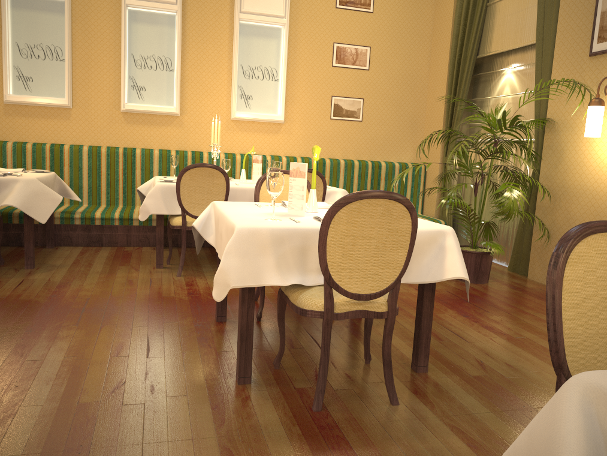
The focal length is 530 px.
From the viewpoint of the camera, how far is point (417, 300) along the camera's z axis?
2.72 m

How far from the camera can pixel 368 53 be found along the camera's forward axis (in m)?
6.81

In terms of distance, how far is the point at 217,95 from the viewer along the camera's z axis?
6391 mm

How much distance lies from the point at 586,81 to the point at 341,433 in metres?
3.86

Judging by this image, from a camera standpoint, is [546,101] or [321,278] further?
[546,101]

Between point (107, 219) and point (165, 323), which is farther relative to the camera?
point (107, 219)

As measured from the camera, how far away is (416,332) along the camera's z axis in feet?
8.95

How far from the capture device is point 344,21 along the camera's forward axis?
6667 mm

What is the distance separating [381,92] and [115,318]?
485 cm

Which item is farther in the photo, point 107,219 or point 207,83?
point 207,83

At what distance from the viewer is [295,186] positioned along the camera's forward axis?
2.79 meters

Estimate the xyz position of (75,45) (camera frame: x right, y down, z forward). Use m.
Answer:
(-2.53, -2.03, 5.91)

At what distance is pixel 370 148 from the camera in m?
7.01

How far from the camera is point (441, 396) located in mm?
2466

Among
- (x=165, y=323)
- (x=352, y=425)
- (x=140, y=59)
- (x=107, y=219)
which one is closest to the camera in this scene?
(x=352, y=425)

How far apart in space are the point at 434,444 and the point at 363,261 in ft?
2.50

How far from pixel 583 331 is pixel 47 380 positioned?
2192 millimetres

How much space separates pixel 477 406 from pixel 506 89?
14.5ft

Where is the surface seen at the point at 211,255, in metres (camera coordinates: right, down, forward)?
(-0.93, 0.28, 5.37)

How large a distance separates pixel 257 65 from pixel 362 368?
4.74 meters

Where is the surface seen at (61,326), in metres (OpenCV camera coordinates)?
(-1.41, 0.58, 3.11)

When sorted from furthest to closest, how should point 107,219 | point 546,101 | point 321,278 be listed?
1. point 107,219
2. point 546,101
3. point 321,278

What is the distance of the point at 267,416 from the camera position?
2198mm
